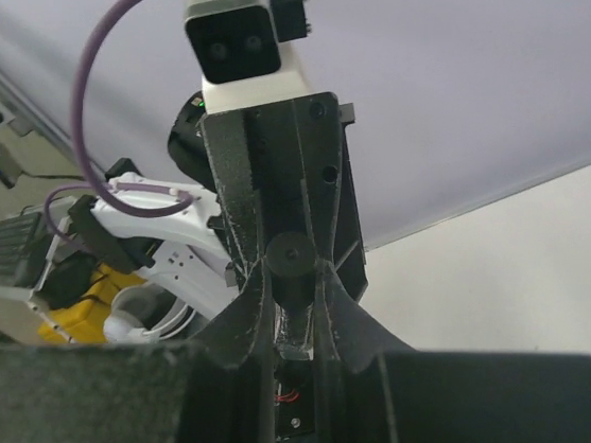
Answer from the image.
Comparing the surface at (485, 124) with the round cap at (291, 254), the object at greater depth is the surface at (485, 124).
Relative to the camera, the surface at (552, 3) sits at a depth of 595 millimetres.
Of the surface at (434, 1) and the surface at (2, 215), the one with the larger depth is the surface at (2, 215).
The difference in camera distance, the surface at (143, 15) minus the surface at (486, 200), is -163 millimetres.
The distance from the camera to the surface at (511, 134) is 730 millimetres.
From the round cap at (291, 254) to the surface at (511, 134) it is 736 millimetres.
